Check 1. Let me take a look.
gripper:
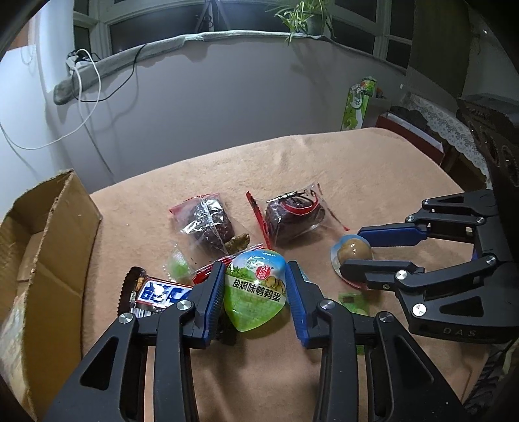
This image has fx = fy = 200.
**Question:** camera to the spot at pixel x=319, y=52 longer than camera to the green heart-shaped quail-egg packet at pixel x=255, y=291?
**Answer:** yes

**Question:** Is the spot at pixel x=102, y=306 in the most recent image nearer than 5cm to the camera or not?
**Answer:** no

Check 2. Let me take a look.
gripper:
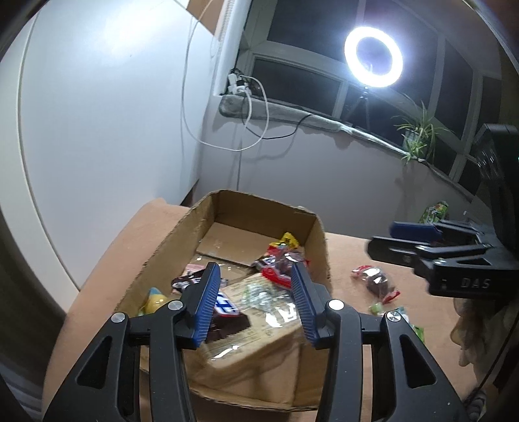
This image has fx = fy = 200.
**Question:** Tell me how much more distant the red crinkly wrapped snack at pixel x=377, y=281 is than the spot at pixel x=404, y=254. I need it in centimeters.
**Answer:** 14.4

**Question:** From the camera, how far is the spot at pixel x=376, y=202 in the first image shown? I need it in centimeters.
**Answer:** 19.0

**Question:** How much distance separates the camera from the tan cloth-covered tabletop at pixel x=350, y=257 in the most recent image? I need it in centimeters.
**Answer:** 32.1

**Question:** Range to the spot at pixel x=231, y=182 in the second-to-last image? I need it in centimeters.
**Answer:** 20.4

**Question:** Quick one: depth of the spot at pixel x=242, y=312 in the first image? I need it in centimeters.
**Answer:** 10.2

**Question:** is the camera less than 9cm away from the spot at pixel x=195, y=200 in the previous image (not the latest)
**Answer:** no

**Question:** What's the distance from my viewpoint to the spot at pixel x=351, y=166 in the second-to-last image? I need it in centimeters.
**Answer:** 23.1

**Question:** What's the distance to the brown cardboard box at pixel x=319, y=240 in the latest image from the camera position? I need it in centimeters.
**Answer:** 25.0

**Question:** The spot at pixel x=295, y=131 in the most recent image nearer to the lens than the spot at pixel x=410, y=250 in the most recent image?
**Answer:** no

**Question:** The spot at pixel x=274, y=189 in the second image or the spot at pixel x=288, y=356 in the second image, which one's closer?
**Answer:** spot at pixel x=288, y=356 in the second image

